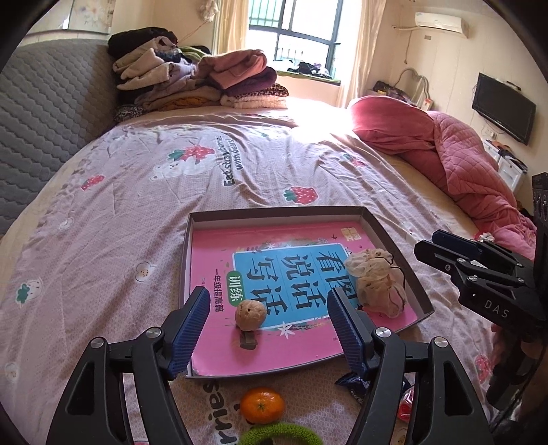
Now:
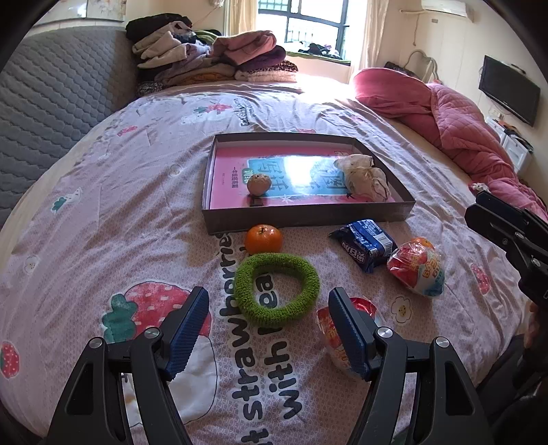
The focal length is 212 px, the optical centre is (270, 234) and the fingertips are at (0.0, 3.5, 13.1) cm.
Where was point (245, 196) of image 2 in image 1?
[234, 329]
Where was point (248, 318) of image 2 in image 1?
out of view
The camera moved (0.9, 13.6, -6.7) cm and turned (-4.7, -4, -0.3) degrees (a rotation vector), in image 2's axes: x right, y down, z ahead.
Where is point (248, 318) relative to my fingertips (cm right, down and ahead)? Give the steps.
Same point in image 1: out of view, so can't triangulate
Estimated depth ≈ 16.5 cm
Right of the camera ≈ -1.8 cm
Down from the camera ≈ 6.9 cm
Offset = (right, down, depth) − fingertips = (-1.8, 6.9, 16.5) − (0.0, 3.5, 13.1) = (-1.8, 3.4, 3.4) cm
Would the fingertips close on that exact spot? no
